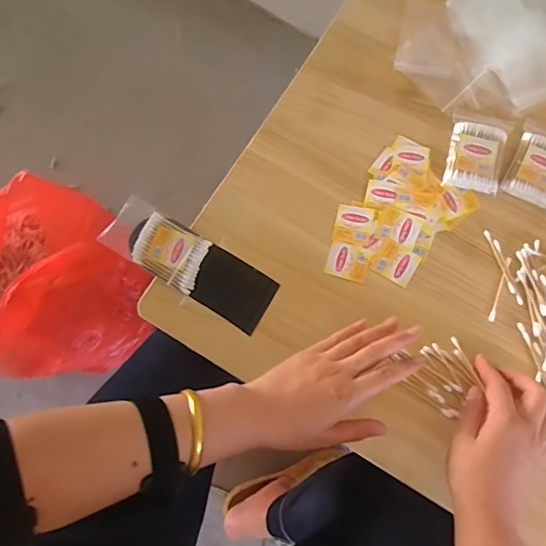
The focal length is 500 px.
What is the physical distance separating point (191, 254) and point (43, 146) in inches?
30.15

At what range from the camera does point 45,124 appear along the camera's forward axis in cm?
111.7

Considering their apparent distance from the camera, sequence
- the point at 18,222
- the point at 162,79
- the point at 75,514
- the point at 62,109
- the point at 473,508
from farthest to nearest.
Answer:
the point at 162,79 > the point at 62,109 > the point at 18,222 > the point at 473,508 > the point at 75,514

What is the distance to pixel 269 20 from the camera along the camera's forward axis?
1274mm

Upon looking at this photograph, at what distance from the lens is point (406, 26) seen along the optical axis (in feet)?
1.960

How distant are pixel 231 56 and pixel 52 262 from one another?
834 millimetres

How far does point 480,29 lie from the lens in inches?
23.16

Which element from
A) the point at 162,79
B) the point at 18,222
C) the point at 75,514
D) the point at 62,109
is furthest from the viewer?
the point at 162,79

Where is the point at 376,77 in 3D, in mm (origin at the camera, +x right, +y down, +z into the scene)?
(123, -231, 594)

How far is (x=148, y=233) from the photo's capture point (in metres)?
0.542

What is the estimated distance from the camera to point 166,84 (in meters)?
1.262

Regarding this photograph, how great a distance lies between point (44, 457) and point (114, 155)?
102.3 cm

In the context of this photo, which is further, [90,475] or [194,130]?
[194,130]

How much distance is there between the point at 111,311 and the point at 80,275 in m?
0.093

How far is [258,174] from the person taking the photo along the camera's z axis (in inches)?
23.68

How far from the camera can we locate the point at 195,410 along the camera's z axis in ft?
1.288

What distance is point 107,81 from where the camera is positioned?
3.861 ft

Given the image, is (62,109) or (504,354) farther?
(62,109)

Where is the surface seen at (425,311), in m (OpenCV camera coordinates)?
(0.159, 0.040, 0.522)

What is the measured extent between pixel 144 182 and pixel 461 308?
969mm

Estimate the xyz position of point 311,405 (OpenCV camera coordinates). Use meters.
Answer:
(0.033, 0.113, 0.429)

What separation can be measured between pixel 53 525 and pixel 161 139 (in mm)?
1099

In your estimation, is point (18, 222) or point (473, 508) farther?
point (18, 222)
